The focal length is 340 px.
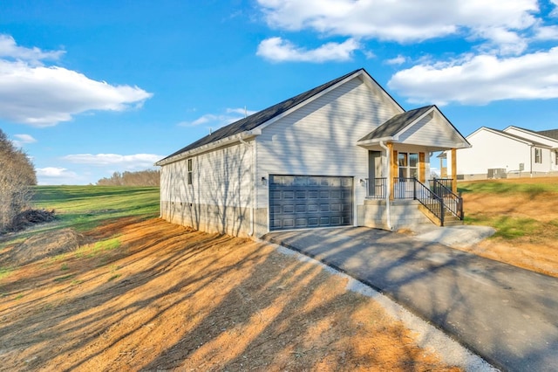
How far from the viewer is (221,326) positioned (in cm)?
591

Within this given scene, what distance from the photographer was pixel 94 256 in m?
13.5

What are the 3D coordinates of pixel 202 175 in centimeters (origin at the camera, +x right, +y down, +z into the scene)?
(-358, -47, 1603)

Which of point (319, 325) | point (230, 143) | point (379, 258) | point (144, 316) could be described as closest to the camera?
point (319, 325)

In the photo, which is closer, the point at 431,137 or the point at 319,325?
the point at 319,325

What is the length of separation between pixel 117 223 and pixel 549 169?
3968 centimetres

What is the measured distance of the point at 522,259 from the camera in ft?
29.2

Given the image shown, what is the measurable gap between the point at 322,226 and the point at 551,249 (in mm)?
6998

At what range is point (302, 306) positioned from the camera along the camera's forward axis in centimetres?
612

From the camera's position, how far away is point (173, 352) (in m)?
5.34

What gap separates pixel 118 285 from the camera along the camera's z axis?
9.42 metres

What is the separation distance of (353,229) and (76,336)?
9558 millimetres

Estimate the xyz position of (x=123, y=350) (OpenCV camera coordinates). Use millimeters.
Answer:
(-2585, 2730, 5676)

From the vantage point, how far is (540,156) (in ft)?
108

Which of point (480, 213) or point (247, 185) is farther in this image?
point (480, 213)

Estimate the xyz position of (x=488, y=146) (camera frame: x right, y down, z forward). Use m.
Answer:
(21.11, -3.99, 34.41)

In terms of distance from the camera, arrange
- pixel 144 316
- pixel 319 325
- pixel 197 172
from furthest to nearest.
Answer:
pixel 197 172 > pixel 144 316 > pixel 319 325

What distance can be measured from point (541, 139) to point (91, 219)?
42.8m

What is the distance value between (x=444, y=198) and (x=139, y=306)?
12448mm

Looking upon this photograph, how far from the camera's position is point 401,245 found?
10.2 m

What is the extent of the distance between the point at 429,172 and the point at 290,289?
447 inches

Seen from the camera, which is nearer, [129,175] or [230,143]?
[230,143]

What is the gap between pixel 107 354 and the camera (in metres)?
5.64
